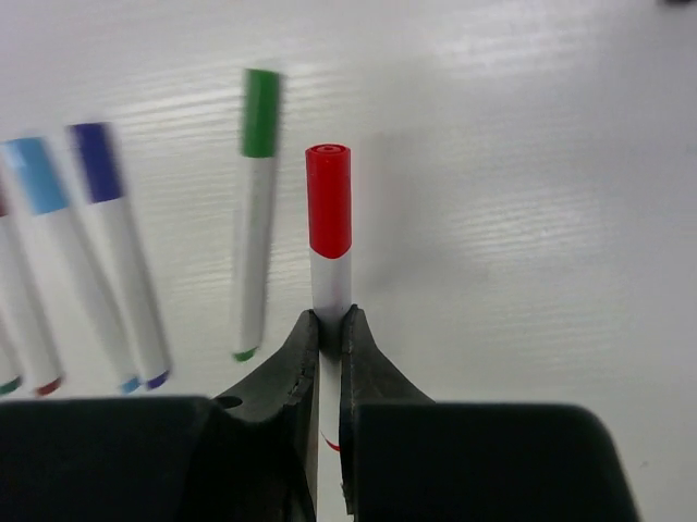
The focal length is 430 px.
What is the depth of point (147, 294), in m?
0.19
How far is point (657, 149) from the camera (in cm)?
15.7
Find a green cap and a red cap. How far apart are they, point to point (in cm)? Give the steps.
Green cap: pixel (263, 84), depth: about 15.6 cm
Red cap: pixel (328, 162), depth: about 11.1 cm
Difference across the image: about 4.7 cm
Depth difference = 15.6 - 11.1 = 4.5 cm
Distance = sqrt(difference across the image^2 + depth difference^2) = sqrt(4.7^2 + 4.5^2) = 6.5 cm
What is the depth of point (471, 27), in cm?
14.8
